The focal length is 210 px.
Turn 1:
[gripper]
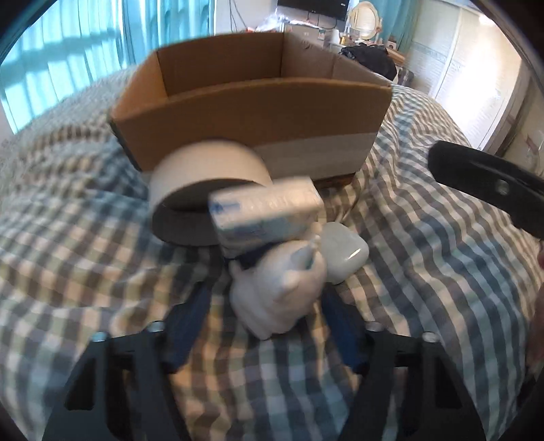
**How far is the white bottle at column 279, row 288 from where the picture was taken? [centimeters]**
That's 9.1 cm.

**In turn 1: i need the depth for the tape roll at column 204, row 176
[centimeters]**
About 9.6 cm from the camera.

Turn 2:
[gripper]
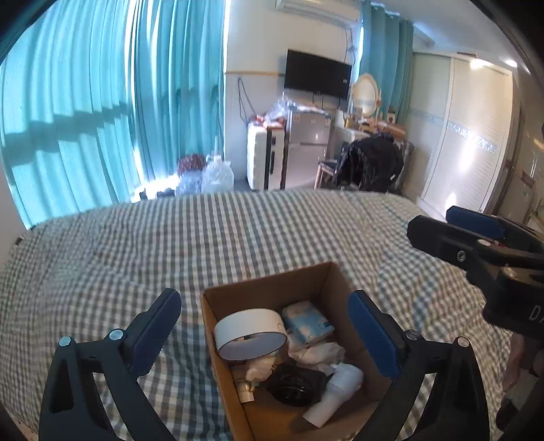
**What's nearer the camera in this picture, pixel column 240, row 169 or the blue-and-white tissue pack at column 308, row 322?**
Going with the blue-and-white tissue pack at column 308, row 322.

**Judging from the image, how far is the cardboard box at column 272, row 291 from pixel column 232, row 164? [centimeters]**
Straight line: 201.9 cm.

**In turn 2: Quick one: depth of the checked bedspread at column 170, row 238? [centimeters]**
Its depth is about 43.6 cm.

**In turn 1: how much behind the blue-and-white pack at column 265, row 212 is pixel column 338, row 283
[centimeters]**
4.7 cm more distance.

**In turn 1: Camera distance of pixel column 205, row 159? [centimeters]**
Depth: 10.1 cm.

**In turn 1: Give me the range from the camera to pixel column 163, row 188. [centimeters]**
The camera is 9.8 cm from pixel column 163, row 188.

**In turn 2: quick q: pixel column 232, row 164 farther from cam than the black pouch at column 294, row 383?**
Yes

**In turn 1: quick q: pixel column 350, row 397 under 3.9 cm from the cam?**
No

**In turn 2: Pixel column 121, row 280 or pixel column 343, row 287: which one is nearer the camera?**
I'd say pixel column 343, row 287.

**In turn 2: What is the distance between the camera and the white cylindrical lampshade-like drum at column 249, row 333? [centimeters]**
Approximately 19.2 cm.

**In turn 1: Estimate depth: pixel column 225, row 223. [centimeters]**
Approximately 8.9 cm.

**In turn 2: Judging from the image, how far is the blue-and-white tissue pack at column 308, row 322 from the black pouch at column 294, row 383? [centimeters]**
I get 10.1 cm.

